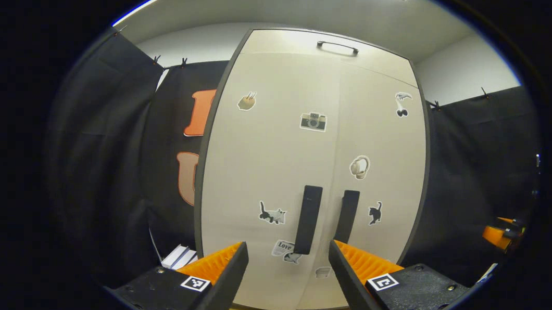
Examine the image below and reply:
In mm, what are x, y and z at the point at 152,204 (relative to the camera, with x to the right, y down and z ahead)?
(-776, 331, 781)

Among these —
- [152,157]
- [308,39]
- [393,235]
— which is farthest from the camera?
[152,157]

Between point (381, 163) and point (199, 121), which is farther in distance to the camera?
point (199, 121)

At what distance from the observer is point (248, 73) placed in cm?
33.7

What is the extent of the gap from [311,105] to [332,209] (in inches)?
9.21

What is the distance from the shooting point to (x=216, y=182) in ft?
1.019

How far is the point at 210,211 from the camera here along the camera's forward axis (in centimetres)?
30.5

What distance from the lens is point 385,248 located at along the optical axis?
261 millimetres

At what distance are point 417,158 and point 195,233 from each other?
548 millimetres

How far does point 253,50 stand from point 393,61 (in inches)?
15.65

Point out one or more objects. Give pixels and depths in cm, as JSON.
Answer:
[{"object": "cabinet", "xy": [317, 171], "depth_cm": 29.6}]

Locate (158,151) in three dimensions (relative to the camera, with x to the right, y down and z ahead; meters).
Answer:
(-0.723, -0.038, 0.832)

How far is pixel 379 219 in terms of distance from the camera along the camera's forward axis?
0.890 ft

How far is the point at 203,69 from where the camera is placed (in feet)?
3.093

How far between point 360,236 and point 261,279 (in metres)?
0.248

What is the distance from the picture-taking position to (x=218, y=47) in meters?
0.979

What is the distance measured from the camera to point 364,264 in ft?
0.268

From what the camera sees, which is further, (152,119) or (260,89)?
(152,119)
